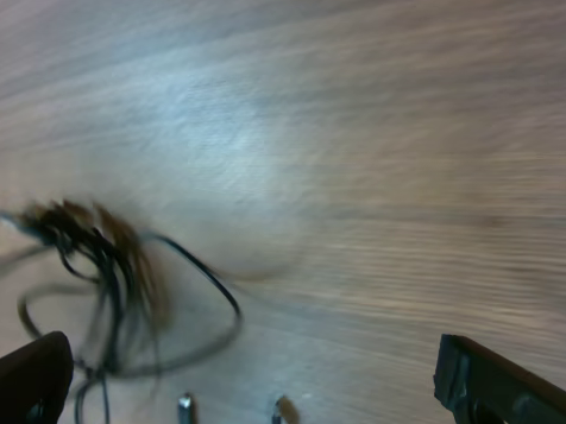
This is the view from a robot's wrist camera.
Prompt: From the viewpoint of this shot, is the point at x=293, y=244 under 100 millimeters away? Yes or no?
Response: no

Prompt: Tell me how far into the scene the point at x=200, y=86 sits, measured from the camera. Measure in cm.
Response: 22.6 centimeters

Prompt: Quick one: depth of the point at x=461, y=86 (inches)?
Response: 6.7 inches

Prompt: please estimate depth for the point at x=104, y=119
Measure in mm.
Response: 265 millimeters

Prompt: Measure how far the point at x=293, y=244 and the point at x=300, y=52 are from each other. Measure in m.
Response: 0.102 meters

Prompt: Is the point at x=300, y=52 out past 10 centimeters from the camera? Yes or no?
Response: yes

